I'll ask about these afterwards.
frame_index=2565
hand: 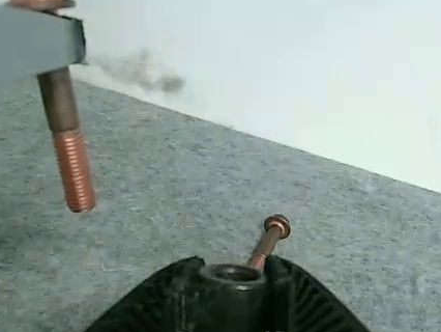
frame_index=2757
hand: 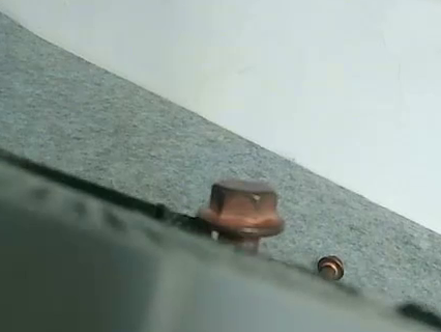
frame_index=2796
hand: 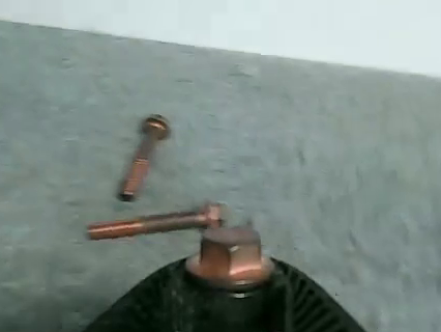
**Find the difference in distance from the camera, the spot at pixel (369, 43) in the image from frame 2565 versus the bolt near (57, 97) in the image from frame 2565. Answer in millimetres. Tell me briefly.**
Estimated 263 mm.

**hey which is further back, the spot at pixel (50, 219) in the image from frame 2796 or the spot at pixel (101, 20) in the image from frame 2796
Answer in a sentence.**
The spot at pixel (101, 20) in the image from frame 2796 is deeper.

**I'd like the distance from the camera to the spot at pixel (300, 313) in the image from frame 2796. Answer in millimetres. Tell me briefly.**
About 102 mm.

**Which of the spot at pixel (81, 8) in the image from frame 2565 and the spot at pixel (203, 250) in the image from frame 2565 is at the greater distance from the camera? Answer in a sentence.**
The spot at pixel (81, 8) in the image from frame 2565 is further.

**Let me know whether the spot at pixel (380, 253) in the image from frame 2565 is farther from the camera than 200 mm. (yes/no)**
yes

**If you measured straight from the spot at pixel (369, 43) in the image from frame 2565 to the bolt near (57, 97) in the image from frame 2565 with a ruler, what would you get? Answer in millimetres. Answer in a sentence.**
I get 336 mm.

